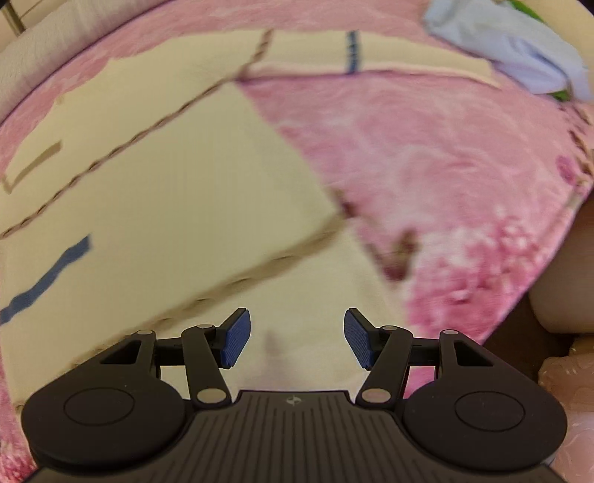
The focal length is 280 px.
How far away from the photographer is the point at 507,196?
0.225 metres

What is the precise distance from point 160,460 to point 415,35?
56.4 centimetres

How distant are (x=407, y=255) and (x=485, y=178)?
13.5cm

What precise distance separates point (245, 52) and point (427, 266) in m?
0.375

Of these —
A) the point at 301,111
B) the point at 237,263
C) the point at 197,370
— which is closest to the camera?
the point at 197,370

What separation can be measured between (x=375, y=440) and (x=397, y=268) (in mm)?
177

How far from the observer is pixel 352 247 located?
0.702ft

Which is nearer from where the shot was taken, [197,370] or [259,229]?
[197,370]

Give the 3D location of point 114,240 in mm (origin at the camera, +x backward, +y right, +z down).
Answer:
(-220, -171, -11)

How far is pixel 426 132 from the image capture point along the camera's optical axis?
10.08 inches

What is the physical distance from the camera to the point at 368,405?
55 mm

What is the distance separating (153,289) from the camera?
20.7 cm

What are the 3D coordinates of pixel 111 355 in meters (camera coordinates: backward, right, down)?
(-0.069, -0.059, 0.033)

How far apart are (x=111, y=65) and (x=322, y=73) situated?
0.423m

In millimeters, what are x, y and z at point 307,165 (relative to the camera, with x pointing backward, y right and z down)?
(-246, 10, -80)

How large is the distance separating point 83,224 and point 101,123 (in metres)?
0.183

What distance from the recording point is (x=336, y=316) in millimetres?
195

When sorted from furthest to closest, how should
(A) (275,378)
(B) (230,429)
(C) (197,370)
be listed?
(A) (275,378)
(C) (197,370)
(B) (230,429)

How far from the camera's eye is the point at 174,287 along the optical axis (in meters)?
0.209

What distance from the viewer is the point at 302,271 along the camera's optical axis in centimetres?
21.0

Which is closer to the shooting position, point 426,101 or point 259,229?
point 259,229

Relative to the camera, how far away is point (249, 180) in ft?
0.796

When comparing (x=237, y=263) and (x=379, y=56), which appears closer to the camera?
(x=237, y=263)
